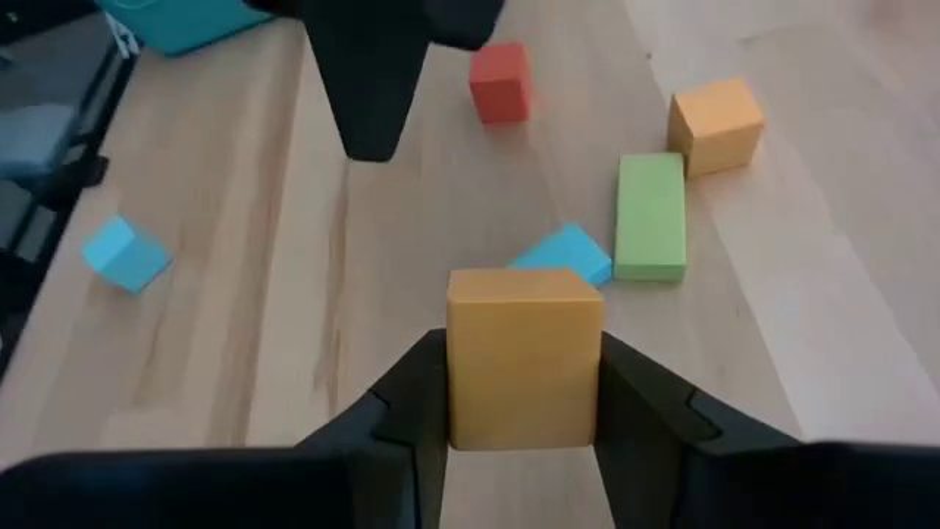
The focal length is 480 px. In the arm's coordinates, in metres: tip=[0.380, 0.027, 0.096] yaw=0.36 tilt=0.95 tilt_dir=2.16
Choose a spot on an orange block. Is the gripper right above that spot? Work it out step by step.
Orange block: pixel (525, 357)
Spot straight below the gripper: (518, 348)
Gap right in the image ≈ 0.005 m
Gap up in the image ≈ -0.009 m
Image right, in the arm's axes = (cos(yaw), sin(yaw)) = (cos(0.36), sin(0.36)) = (0.936, 0.352)
Image up, in the arm's axes = (-sin(yaw), cos(yaw)) = (-0.352, 0.936)
Move = gap right × image right + gap up × image up = 0.005 × (0.936, 0.352) + (-0.009) × (-0.352, 0.936) = (0.008, -0.007) m
Goal = tip + move = (0.380, 0.027) + (0.008, -0.007) = (0.388, 0.020) m
Distance to move = √(0.008² + (-0.007)²) = 0.011 m
Lined up (within 0.02 m)? 0.011 < 0.02, so yes
